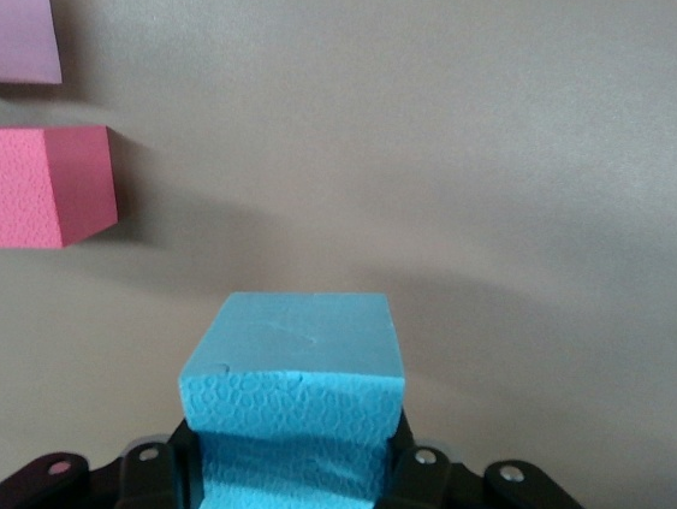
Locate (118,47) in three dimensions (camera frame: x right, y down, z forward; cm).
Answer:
(-12.6, -11.8, 26.2)

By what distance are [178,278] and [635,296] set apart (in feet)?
0.97

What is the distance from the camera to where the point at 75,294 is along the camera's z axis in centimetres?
31.1

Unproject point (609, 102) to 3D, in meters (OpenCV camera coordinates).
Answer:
(0.152, -0.085, 0.262)

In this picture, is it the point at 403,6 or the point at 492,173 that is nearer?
the point at 403,6

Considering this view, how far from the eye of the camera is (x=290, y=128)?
0.893ft

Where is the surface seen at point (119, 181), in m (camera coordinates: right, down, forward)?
(-0.136, -0.046, 0.286)

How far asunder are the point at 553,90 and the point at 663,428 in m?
0.25

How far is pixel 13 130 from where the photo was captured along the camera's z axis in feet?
0.72

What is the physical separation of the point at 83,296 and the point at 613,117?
0.35 m

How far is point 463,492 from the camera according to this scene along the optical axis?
0.11 meters

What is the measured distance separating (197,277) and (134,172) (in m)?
0.08

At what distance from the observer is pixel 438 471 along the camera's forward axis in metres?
0.11

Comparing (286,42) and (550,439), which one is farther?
(550,439)

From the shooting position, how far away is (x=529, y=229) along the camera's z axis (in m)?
0.29

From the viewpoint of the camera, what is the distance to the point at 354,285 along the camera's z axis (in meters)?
0.30

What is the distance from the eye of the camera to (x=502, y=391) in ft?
1.06

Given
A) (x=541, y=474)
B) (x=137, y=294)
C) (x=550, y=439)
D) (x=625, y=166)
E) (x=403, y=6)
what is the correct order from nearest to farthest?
1. (x=541, y=474)
2. (x=403, y=6)
3. (x=625, y=166)
4. (x=137, y=294)
5. (x=550, y=439)

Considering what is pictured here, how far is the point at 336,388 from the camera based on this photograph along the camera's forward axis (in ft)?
0.40

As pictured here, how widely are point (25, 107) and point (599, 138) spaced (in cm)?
33.9

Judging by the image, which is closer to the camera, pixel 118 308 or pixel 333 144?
pixel 333 144

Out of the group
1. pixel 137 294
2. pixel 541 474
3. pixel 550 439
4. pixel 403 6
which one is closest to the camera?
pixel 541 474

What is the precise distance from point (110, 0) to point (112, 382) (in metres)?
0.25
